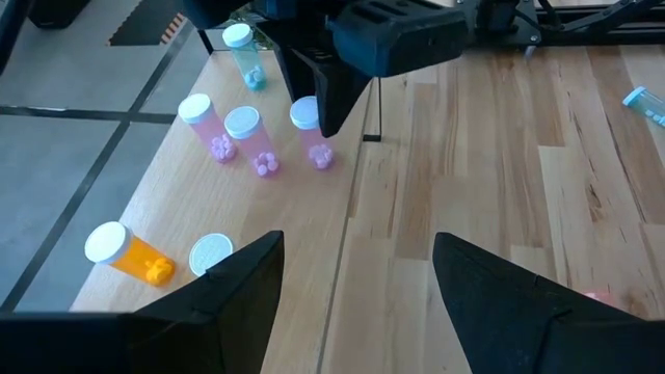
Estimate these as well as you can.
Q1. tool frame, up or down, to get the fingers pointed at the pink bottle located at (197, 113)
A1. up

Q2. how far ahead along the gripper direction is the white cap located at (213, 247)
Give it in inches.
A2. 2.9 in

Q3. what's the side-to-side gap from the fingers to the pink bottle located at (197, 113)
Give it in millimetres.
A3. 117 mm left

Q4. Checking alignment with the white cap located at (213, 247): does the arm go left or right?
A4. left

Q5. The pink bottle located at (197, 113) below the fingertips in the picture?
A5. no

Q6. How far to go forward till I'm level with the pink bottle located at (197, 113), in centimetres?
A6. 16.8 cm

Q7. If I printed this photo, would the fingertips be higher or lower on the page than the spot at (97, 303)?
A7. higher

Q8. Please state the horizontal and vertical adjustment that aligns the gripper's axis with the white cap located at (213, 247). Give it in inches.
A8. 3.1 in left, then 1.6 in down

